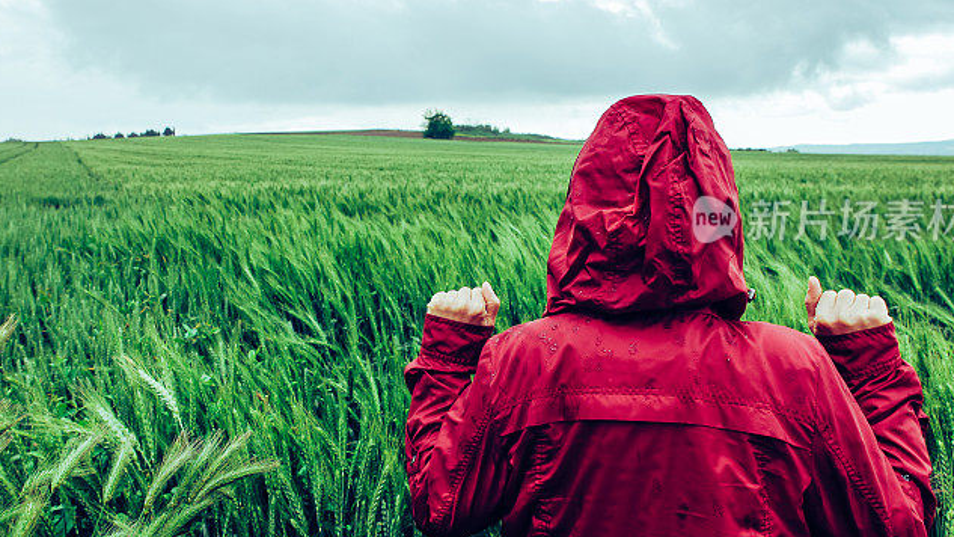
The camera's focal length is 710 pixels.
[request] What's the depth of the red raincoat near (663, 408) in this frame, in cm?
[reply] The red raincoat near (663, 408) lies at roughly 83.6 cm from the camera.
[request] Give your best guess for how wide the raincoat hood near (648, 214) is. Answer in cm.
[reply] Measured across, the raincoat hood near (648, 214) comes to 25.9 cm.
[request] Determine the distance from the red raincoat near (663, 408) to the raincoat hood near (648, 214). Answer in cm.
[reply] The straight-line distance between the red raincoat near (663, 408) and the raincoat hood near (648, 214) is 22.7 cm.
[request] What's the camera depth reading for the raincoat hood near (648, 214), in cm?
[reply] From the look of it, the raincoat hood near (648, 214) is 83.5 cm from the camera.
